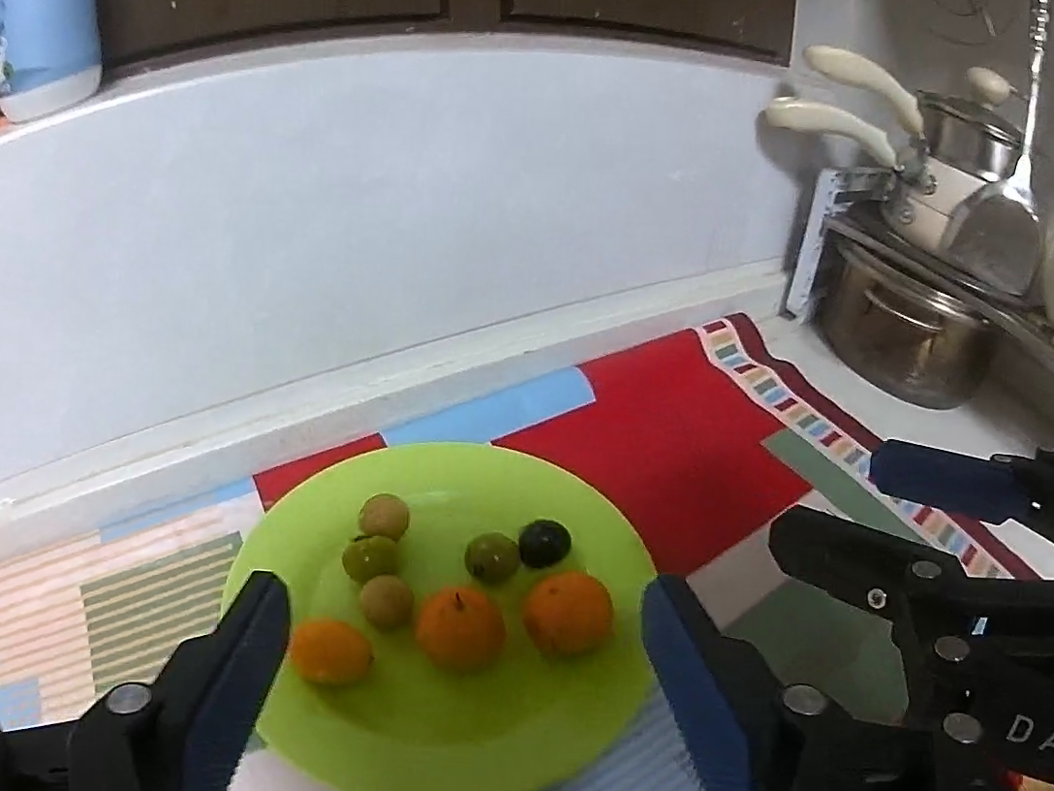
<question>Give me the depth of the orange at (459, 627). Use mm. Leave out the unit.</question>
<answer>246</answer>
<question>I want to know how far the green plate at (416, 737) is from the dark fruit at (545, 540). Use mm. Leave out the unit.</question>
<answer>117</answer>
<question>Hey, how wide's the orange at (459, 627) (mm)? Leave out the unit.</question>
<answer>40</answer>
